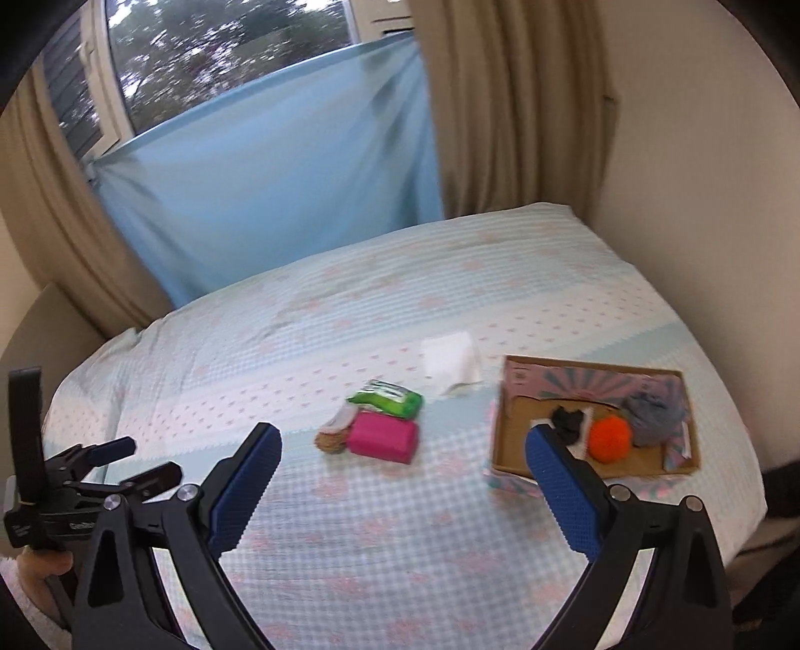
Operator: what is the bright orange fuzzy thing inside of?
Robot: it's in an open cardboard box.
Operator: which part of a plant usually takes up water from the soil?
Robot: the roots
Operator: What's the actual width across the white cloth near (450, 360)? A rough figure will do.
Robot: 105 millimeters.
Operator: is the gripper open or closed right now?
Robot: it's open
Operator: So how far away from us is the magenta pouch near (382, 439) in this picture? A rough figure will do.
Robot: 441 millimeters.
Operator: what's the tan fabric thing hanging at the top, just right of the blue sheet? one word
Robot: curtain
